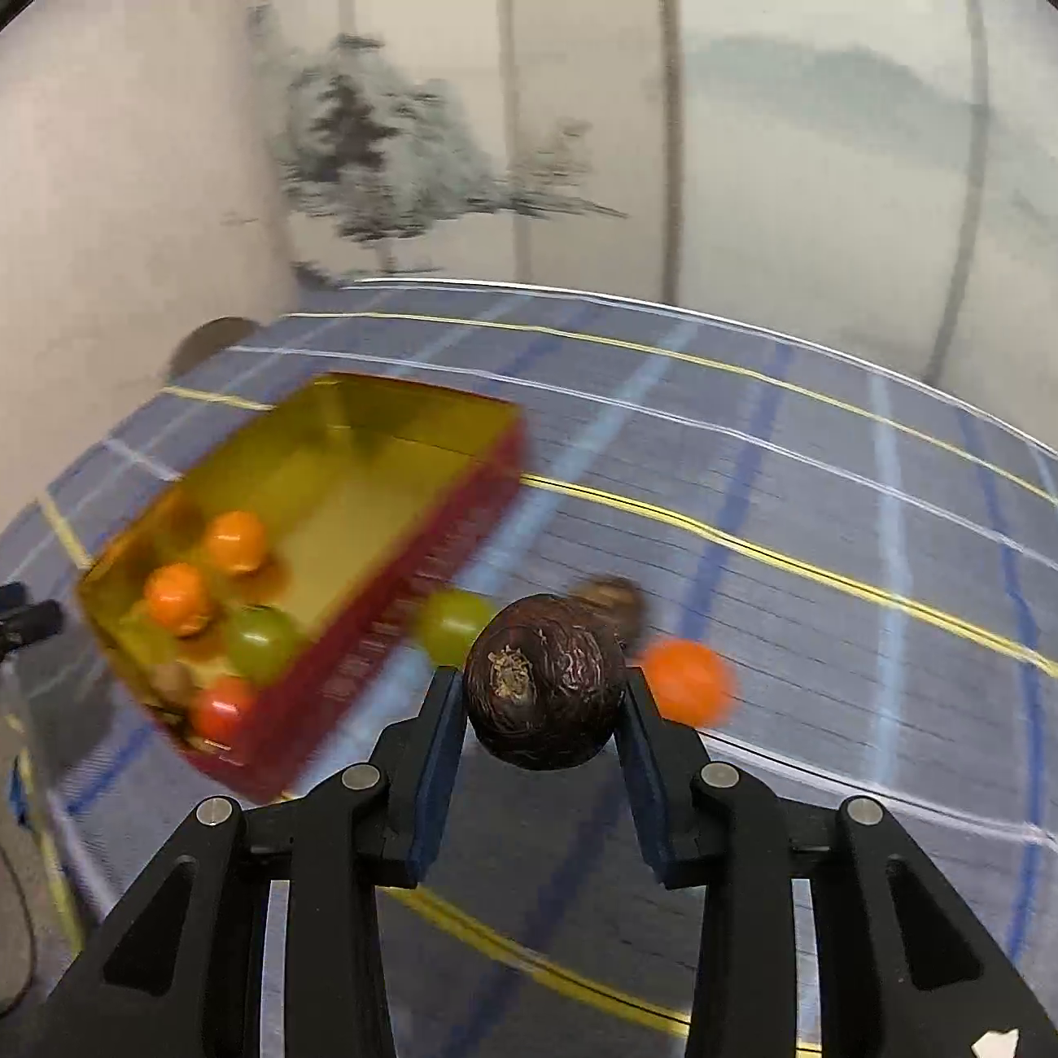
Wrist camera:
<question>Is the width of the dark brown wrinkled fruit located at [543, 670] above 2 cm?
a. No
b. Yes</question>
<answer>b</answer>
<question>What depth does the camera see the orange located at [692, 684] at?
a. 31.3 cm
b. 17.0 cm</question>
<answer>b</answer>
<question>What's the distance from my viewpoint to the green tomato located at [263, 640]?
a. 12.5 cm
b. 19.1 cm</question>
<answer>b</answer>
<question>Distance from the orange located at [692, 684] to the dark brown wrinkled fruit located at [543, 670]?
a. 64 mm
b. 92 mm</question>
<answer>b</answer>
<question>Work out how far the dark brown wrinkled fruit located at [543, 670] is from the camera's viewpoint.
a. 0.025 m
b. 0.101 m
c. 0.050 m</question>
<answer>b</answer>
